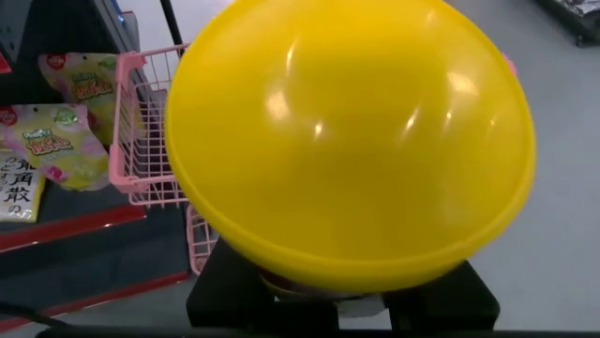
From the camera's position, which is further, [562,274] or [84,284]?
[562,274]

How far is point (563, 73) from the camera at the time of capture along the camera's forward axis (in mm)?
1813

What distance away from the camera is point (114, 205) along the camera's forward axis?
65.3 cm

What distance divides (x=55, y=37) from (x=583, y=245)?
185.5 centimetres

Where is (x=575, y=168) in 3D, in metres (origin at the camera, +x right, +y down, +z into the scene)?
(1.318, -0.003, 1.455)

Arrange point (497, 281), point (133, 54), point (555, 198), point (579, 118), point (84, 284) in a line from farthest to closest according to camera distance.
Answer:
point (579, 118) → point (555, 198) → point (497, 281) → point (84, 284) → point (133, 54)

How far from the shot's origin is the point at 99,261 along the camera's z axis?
963 millimetres

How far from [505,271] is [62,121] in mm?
1436

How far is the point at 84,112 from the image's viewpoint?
55.1cm

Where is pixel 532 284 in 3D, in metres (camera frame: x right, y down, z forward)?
(0.879, 0.433, 1.145)

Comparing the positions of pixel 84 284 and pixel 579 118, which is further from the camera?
pixel 579 118

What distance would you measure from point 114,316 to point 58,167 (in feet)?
2.015

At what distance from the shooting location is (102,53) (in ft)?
2.159

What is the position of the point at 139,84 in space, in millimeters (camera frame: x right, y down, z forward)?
(-337, -179, 652)

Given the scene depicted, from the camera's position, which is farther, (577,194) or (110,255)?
(577,194)

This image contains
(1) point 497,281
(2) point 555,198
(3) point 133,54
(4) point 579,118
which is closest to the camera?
(3) point 133,54

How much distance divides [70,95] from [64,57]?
0.076 m

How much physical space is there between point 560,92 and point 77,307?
96.09 inches

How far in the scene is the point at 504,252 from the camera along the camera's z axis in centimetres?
120.1

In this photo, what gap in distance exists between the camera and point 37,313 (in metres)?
0.904

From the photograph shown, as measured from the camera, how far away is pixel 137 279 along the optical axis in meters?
0.952

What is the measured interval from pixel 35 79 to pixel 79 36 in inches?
6.38

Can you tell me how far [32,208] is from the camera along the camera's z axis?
0.628 meters
